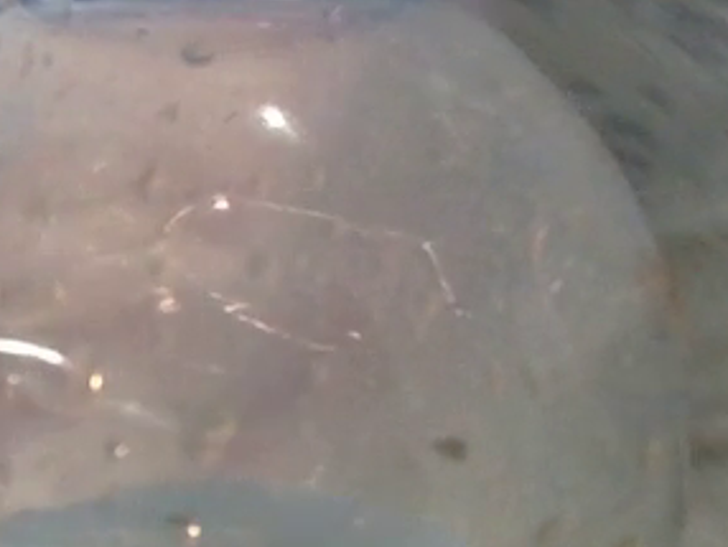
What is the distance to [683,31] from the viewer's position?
479mm

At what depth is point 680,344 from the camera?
1.634 feet

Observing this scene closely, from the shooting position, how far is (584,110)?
0.520 m

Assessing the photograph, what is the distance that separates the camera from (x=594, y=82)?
0.508m

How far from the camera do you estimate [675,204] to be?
0.554 metres
